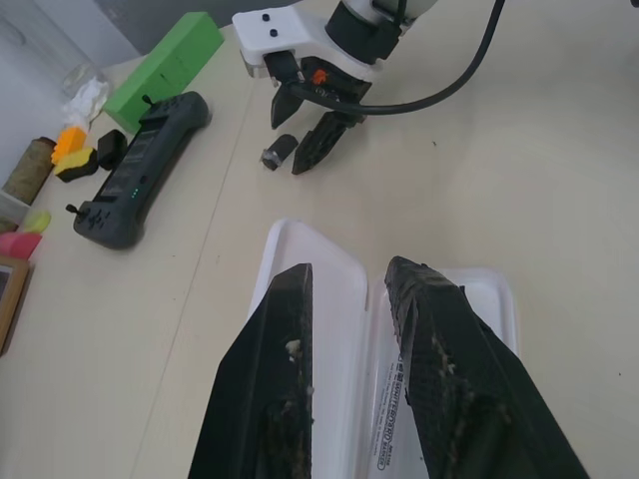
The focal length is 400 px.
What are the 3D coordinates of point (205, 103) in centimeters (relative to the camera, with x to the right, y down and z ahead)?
(-14.4, -17.6, 50.2)

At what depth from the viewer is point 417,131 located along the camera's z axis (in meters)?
0.34

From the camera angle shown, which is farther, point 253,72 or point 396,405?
point 253,72

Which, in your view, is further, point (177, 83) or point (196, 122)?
point (177, 83)

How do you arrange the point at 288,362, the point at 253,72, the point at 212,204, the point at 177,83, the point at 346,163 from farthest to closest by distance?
the point at 177,83
the point at 212,204
the point at 346,163
the point at 253,72
the point at 288,362

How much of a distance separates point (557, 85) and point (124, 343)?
43.5 centimetres

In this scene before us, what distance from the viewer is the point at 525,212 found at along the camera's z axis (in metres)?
0.27

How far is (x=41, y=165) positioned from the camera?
0.64m

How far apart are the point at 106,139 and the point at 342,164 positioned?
402 millimetres

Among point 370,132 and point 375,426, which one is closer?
point 375,426

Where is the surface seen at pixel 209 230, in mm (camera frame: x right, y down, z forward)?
(-111, -13, 403)

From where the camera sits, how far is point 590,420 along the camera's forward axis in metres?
0.20

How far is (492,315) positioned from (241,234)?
9.11 inches

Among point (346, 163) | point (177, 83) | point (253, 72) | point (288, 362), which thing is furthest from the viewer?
point (177, 83)

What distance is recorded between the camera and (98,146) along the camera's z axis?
58.1 cm

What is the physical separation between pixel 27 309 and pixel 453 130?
0.52 m

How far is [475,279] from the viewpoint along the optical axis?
10.19 inches

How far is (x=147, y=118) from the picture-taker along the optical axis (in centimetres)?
51.1

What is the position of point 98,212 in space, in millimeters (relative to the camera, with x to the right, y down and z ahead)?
(-247, -34, 446)

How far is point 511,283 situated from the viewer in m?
0.25

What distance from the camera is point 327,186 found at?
0.36 metres

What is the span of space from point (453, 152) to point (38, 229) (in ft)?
1.87

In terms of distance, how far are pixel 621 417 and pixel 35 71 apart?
2.906 feet
